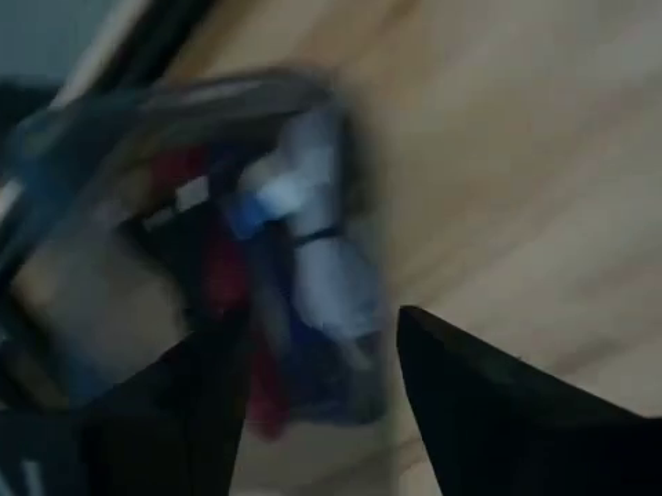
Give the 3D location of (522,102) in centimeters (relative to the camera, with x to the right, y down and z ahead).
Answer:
(8.1, -6.2, 19.7)

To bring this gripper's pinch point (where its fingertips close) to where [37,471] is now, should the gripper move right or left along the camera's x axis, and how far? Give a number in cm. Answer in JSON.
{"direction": "left", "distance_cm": 2.3}

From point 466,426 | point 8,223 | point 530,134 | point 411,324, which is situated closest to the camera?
point 466,426

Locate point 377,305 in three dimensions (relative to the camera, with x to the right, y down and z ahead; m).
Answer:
(0.023, 0.029, 0.231)

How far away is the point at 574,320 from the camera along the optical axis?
219mm

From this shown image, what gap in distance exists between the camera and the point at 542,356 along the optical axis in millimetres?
226

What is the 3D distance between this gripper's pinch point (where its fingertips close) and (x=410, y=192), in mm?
122

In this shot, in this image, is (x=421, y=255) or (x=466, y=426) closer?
(x=466, y=426)

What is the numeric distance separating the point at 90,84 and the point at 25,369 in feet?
0.650

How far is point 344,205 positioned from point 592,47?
120 millimetres

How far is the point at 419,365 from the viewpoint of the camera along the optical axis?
94 mm

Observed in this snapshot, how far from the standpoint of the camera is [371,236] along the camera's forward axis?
226mm

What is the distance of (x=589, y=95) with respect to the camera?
192 millimetres

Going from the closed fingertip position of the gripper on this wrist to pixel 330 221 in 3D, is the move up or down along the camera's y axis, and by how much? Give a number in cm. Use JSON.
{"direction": "up", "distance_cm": 3.3}

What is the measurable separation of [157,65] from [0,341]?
0.700 ft

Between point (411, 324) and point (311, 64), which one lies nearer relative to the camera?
point (411, 324)

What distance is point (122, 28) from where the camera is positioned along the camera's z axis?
203 mm

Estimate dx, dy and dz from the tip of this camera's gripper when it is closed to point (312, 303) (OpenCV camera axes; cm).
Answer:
(-1.0, 0.8, 11.8)

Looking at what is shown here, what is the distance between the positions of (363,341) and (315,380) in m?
0.038

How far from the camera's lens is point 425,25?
19.6 centimetres

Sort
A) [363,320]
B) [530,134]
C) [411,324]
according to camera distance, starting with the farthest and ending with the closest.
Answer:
1. [363,320]
2. [530,134]
3. [411,324]

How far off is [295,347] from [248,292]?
4.1 cm

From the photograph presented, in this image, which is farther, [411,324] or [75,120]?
[75,120]

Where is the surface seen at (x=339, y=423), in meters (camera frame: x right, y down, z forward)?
(0.005, 0.102, 0.260)

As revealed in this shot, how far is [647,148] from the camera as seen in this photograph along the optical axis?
0.636ft

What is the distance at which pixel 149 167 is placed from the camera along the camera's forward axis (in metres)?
0.233

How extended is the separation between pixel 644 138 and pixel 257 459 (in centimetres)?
26.7
